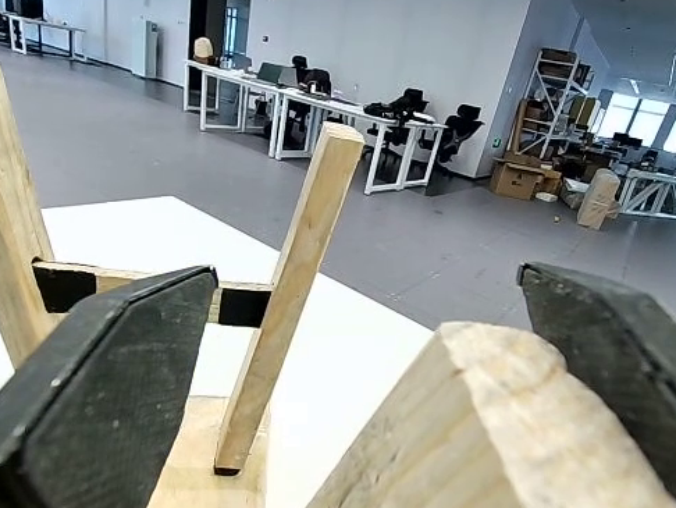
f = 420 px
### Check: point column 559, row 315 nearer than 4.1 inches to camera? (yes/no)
yes

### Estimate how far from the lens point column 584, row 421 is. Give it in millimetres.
Approximately 57 millimetres.

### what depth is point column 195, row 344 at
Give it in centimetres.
Point column 195, row 344 sits about 9.5 centimetres away.

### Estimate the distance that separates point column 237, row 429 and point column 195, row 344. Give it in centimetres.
Looks like 17.8 centimetres.

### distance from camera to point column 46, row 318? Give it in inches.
Roughly 7.0 inches.

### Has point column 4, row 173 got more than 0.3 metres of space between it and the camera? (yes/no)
no

